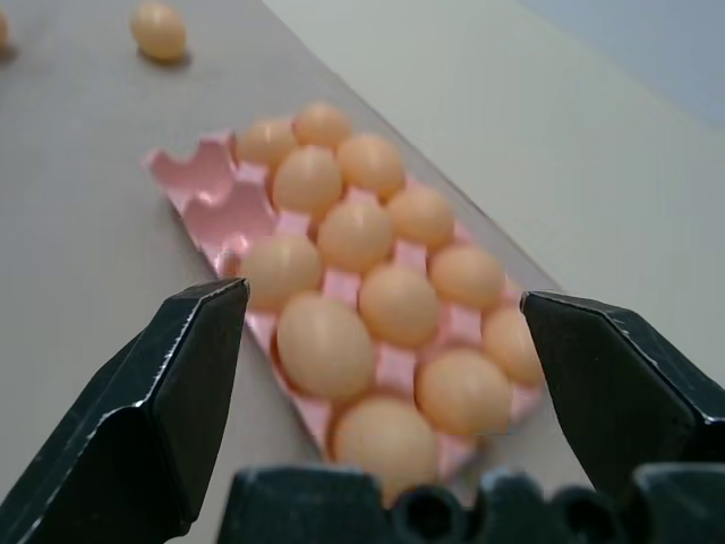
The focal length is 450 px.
Judging by eye, the eggs seen at column 326, row 343 are 184 millimetres from the camera.
The distance from the camera to the point at column 475, row 315 comes out to 225 millimetres.
Looking through the camera, the point at column 368, row 248 is about 225 millimetres away.
A straight line from the point at column 288, row 266 to the eggs seen at column 326, row 343 would be 43 millimetres long.
